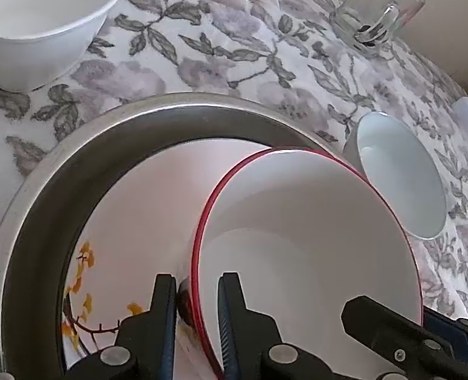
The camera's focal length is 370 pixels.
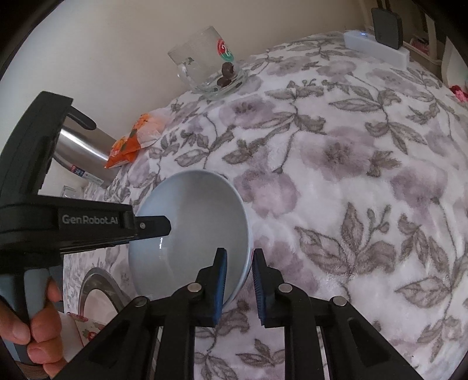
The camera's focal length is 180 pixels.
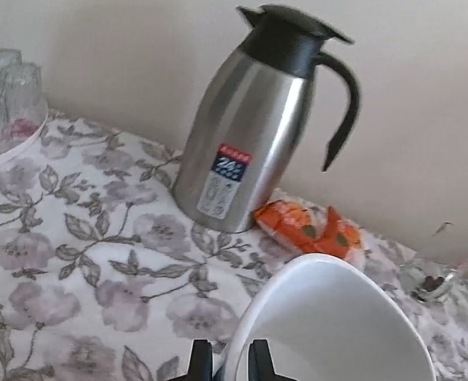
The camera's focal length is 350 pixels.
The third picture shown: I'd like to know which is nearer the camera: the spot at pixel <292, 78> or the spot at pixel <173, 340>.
The spot at pixel <173, 340>
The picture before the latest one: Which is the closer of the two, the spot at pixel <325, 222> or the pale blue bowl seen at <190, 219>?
The spot at pixel <325, 222>
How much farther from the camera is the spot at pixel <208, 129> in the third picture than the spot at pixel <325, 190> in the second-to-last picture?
247 mm
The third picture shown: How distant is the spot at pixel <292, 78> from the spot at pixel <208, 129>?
105 mm
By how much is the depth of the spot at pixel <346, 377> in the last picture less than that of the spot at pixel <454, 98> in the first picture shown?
420 mm
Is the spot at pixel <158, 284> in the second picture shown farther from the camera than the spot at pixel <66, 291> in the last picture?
No
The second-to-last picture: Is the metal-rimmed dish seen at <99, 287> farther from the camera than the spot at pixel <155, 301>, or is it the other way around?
The metal-rimmed dish seen at <99, 287>
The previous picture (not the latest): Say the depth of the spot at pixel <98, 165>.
311 mm
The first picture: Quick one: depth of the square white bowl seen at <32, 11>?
231 mm
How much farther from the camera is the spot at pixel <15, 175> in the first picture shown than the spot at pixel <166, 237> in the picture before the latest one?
27 mm
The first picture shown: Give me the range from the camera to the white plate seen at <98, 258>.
138 mm
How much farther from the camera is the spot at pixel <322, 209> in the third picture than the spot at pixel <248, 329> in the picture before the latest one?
442 mm
